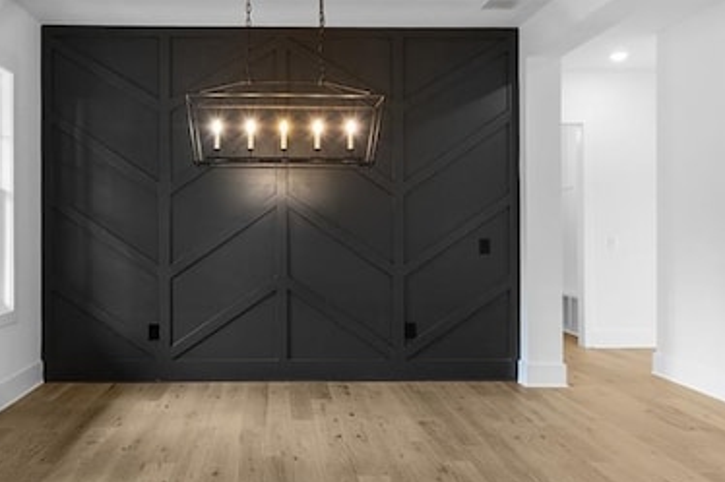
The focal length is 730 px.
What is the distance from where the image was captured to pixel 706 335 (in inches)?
230

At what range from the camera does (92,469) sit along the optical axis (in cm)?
370

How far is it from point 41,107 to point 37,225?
3.19 feet

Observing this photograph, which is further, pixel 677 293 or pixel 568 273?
pixel 568 273

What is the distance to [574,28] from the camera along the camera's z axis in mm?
5134

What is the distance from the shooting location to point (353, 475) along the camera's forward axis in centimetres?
378

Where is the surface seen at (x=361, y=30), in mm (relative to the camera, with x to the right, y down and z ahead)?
(-18, -1754, 6026)

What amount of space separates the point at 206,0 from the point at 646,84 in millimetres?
4873

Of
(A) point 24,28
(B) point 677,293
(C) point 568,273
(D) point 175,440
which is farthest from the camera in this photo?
(C) point 568,273

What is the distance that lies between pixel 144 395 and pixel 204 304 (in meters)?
0.88

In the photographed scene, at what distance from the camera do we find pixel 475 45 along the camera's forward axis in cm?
620

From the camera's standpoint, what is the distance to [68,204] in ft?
18.9

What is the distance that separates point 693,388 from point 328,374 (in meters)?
2.79

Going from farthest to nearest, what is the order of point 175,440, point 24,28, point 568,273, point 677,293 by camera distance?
point 568,273
point 677,293
point 24,28
point 175,440

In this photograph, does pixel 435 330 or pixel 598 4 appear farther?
pixel 435 330

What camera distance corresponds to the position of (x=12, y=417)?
4.64 meters

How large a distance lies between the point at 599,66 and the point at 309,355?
4225mm

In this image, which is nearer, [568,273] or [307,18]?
[307,18]

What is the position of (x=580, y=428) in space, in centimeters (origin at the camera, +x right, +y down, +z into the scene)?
(134, 116, 480)

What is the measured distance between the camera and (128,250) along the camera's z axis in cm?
581

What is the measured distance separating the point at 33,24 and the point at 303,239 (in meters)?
2.77

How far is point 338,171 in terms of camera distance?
6.04 meters

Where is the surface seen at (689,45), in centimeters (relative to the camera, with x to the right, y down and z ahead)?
(253, -154, 600)
